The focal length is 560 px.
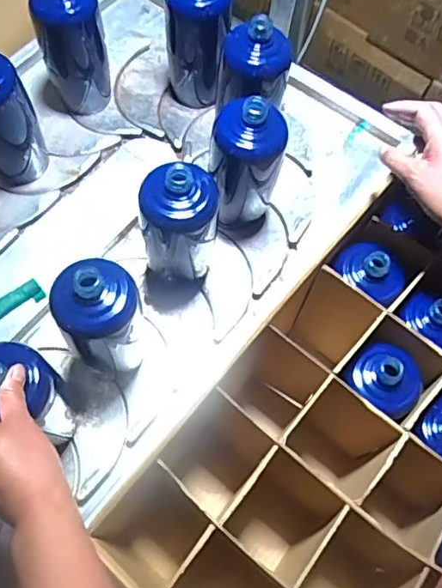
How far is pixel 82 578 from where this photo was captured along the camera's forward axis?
1.160ft

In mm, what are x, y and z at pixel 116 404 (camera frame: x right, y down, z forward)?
(-119, 126, 631)

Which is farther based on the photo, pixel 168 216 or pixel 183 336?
pixel 183 336

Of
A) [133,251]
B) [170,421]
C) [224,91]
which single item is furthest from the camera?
[224,91]

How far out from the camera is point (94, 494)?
0.583 m

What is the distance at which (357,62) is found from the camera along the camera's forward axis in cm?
140.5

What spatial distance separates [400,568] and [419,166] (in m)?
0.405

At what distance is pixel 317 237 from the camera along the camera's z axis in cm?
72.1

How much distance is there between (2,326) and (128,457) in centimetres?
21.1

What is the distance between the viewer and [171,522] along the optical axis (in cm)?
67.3

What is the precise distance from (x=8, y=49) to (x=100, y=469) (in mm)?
638

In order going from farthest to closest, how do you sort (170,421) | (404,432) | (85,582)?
(170,421) → (404,432) → (85,582)

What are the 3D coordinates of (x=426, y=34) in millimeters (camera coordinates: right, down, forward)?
(454, -575, 1267)

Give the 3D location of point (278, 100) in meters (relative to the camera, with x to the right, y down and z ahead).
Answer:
(0.082, -0.279, 0.818)

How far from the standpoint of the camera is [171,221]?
0.549 metres

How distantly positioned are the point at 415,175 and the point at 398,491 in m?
0.364

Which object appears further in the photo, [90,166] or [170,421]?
[90,166]

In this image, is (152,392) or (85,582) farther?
(152,392)

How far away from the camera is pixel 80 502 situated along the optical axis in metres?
0.577

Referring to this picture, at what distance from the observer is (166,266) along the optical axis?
2.173 ft

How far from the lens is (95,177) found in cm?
75.3

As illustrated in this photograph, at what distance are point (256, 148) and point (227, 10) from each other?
0.219 m

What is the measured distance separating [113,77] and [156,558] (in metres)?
0.651
